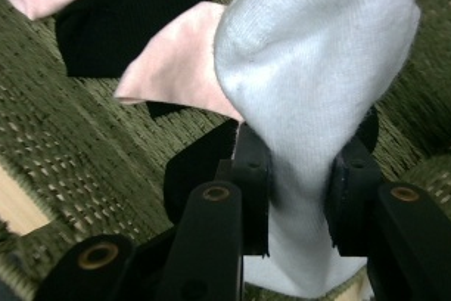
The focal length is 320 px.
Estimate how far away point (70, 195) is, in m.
0.227
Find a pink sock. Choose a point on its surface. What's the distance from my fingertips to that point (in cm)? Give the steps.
Where the fingertips would meet: at (290, 142), depth ~ 11.2 cm
Pink sock: at (168, 75), depth ~ 22.9 cm
Forward = object depth - fingertip depth = 22.9 - 11.2 = 11.7 cm
Right of the fingertips ~ -7.7 cm
Down from the fingertips ~ -4.1 cm
Straight-line distance = sqrt(forward**2 + right**2 + down**2) = sqrt(11.7**2 + (-7.7)**2 + (-4.1)**2) = 14.6 cm
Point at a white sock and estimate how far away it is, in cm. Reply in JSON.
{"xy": [316, 33], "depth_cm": 8.1}
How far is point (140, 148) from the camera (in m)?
0.265
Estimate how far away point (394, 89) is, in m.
0.250
